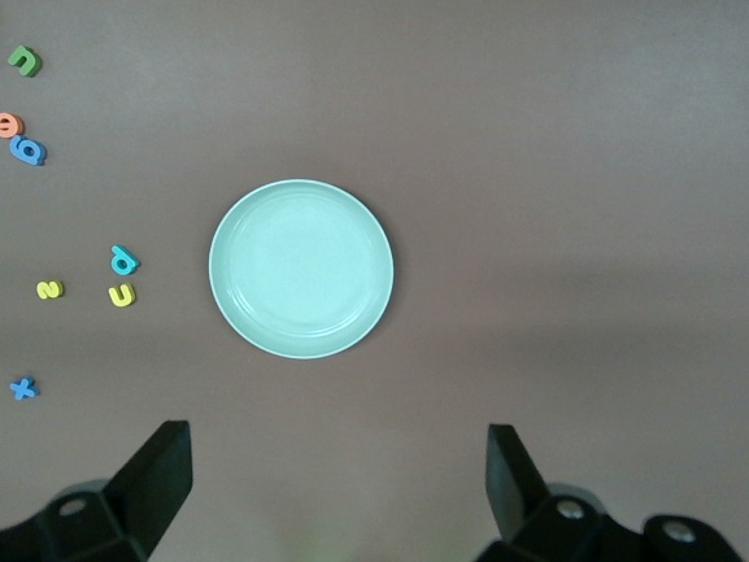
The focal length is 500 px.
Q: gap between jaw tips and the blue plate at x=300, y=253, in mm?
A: 404
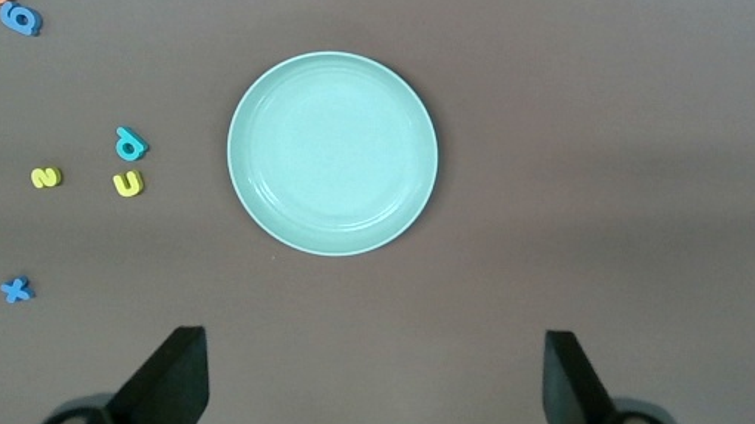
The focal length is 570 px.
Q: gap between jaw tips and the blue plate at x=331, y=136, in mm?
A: 403
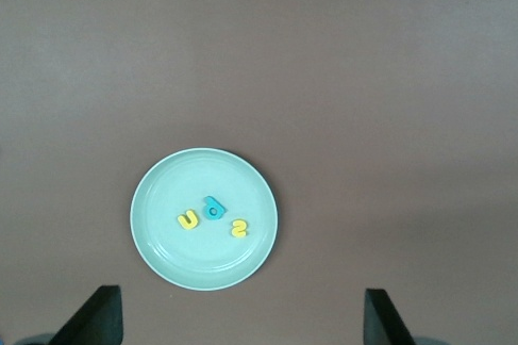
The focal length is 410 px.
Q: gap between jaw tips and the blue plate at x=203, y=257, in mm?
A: 438
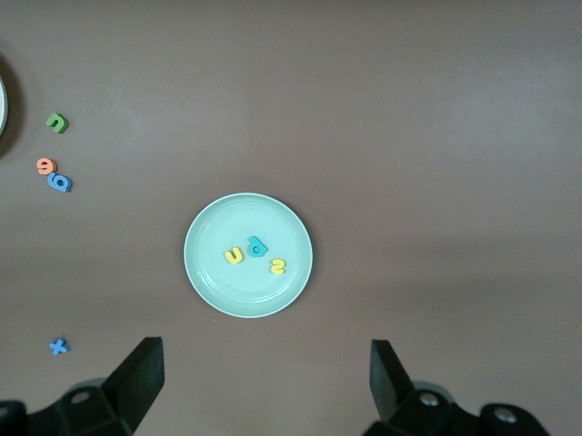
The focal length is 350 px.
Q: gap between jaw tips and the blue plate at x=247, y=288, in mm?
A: 415
